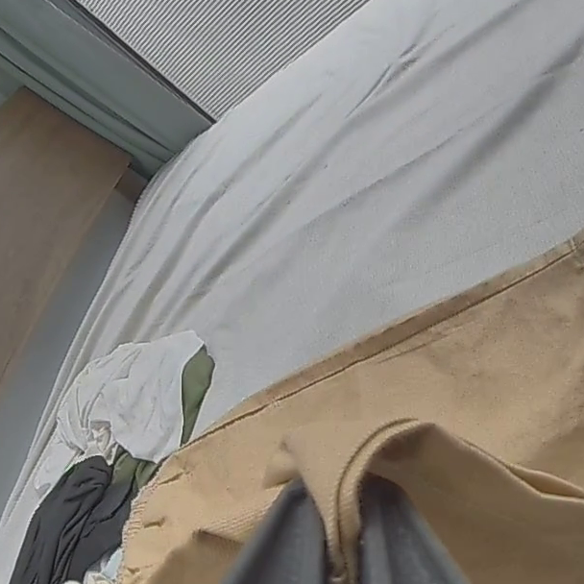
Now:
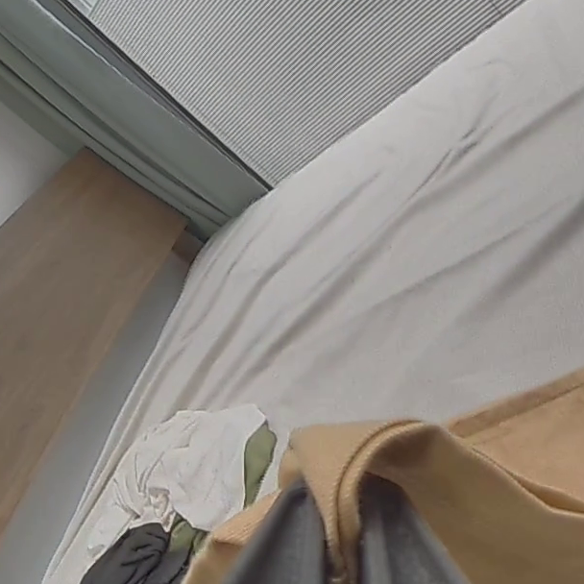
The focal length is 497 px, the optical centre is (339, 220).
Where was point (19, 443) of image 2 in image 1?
out of view
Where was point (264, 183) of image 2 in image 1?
[208, 117]
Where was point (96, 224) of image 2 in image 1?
[36, 164]
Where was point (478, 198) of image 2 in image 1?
[414, 111]
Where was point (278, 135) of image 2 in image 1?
[222, 69]
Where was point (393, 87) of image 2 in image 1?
[337, 15]
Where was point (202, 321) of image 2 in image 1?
[145, 255]
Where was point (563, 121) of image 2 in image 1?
[501, 33]
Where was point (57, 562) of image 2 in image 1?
[10, 507]
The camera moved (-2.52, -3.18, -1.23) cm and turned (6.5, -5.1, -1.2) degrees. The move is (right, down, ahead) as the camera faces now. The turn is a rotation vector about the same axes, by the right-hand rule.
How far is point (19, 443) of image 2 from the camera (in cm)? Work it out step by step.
Match in image 1: out of view, so can't triangulate
Depth by eye ≈ 85.6 cm
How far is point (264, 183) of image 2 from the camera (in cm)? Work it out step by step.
Match in image 1: (208, 117)
Lens distortion: small
Without the rotation = (208, 117) rotated by (-6.5, 5.1, 1.2) degrees = (258, 174)
Disparity in y = 174 - 183 = -9 px, too small to triangulate
Depth by eye ≈ 144.3 cm
